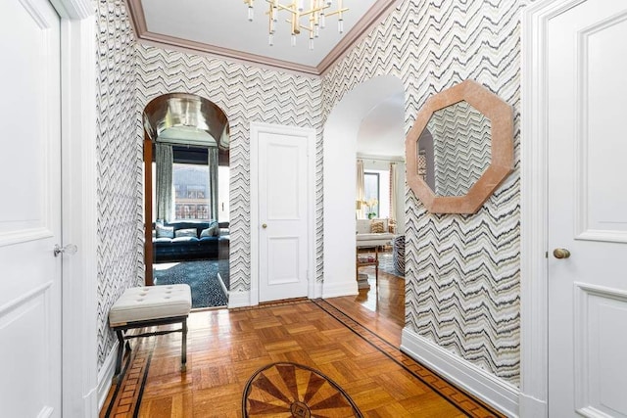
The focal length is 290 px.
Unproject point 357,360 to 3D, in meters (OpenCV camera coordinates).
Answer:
(0.31, 1.09, 2.08)

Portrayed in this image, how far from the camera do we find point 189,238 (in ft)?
20.5

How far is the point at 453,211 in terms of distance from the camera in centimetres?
185

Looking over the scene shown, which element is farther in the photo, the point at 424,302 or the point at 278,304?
the point at 278,304

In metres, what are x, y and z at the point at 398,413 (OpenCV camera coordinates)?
(0.45, 1.09, 1.54)

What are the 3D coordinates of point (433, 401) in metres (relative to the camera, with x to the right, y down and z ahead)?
(0.68, 1.09, 1.64)

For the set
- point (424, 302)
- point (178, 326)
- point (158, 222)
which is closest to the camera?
point (424, 302)

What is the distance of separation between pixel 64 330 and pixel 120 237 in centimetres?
94

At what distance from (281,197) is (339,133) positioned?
3.60ft

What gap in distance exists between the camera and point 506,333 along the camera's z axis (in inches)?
60.5

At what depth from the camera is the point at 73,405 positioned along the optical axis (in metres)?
1.39

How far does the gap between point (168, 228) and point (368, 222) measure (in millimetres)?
4969

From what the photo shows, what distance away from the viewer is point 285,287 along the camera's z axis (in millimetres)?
3469

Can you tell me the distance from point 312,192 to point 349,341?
178 centimetres

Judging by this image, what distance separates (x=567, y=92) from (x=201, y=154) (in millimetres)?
7456

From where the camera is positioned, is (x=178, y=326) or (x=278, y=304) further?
(x=278, y=304)

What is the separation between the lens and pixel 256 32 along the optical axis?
287 centimetres

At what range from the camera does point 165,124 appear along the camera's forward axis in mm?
4559

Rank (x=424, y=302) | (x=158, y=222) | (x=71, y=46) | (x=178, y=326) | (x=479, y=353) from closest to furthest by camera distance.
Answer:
(x=71, y=46)
(x=479, y=353)
(x=424, y=302)
(x=178, y=326)
(x=158, y=222)

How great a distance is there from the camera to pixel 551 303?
136cm

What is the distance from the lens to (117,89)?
2.08m

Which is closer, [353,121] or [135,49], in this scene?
[135,49]

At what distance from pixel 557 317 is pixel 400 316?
1.70m
